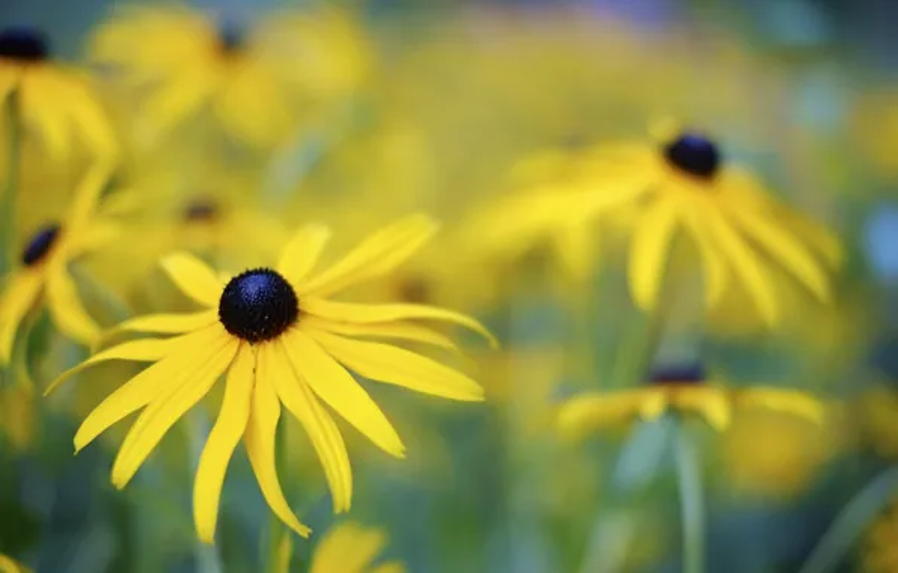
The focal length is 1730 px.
**Question:** Could you tell me the width of the dark disc floret at pixel 258,305?
**Answer:** 0.5 inches

**Question:** Which is bigger in real life, the flower head in focus at pixel 277,364 or the drooping yellow petal at pixel 223,442?
**Answer:** the flower head in focus

**Question:** I'd like to know the distance between the drooping yellow petal at pixel 223,442 and the flower head in focus at pixel 277,364.
**Answer:** 0.7 inches

